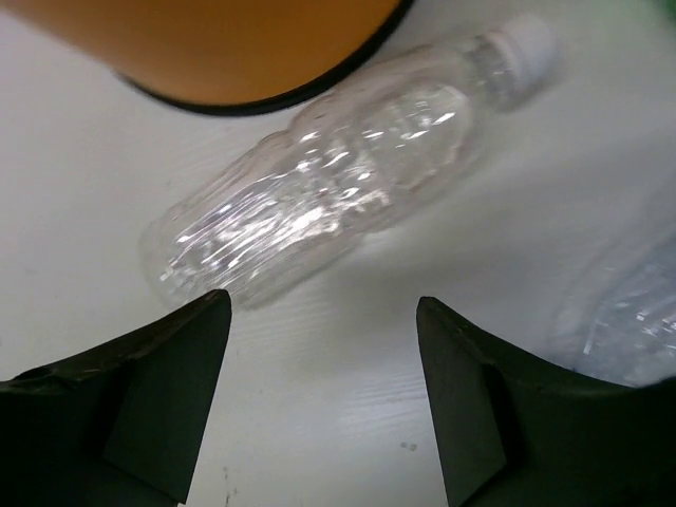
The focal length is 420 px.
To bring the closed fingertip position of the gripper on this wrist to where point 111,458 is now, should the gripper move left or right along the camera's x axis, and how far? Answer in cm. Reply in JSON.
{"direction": "left", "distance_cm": 3.5}

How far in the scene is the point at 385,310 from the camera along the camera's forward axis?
237mm

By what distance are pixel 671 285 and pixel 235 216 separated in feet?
0.780

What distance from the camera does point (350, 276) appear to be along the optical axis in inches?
9.38

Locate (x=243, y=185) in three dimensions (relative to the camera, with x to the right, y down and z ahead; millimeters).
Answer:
(-54, -41, 237)

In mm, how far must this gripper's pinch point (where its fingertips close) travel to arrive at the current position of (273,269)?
102

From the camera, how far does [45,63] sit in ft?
0.848

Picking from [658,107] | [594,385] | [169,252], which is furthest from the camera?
[169,252]

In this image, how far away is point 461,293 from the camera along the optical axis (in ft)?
0.750

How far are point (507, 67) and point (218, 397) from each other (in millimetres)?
239

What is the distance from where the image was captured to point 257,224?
24.3cm

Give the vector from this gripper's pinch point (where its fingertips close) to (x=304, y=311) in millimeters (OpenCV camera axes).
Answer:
(-13, 15, 95)

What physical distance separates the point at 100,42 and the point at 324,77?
10.8 centimetres

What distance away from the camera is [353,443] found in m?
0.246

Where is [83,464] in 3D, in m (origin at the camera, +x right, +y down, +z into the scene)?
(-0.042, 0.034, 0.067)

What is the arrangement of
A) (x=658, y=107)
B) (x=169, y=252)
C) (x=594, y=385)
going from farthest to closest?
(x=169, y=252) → (x=658, y=107) → (x=594, y=385)

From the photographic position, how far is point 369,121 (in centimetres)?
22.9

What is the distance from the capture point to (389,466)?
24.4cm

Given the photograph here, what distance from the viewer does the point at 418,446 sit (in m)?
0.240

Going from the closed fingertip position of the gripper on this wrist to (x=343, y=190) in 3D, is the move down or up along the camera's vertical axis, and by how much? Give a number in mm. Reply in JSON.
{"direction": "up", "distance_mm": 54}

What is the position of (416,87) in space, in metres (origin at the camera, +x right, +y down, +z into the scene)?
(0.043, -0.092, 0.223)

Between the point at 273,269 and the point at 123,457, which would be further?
the point at 273,269

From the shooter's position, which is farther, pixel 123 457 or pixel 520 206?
pixel 520 206

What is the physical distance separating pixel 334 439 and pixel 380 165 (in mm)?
164

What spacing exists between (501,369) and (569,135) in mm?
180

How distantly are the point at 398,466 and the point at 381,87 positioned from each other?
21.7cm

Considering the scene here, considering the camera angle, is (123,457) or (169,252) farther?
(169,252)
